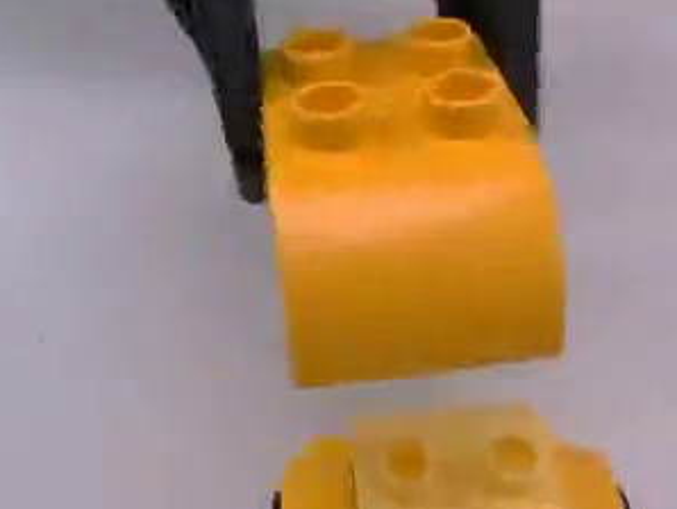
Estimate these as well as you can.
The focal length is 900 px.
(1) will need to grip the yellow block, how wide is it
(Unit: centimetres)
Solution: 3.1 cm.
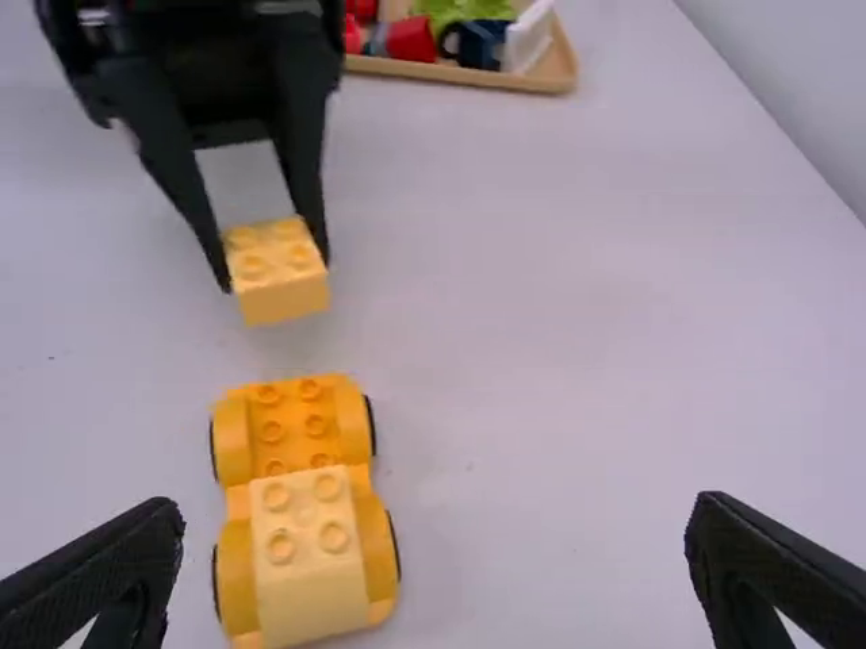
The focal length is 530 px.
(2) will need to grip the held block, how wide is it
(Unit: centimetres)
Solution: 3.1 cm.
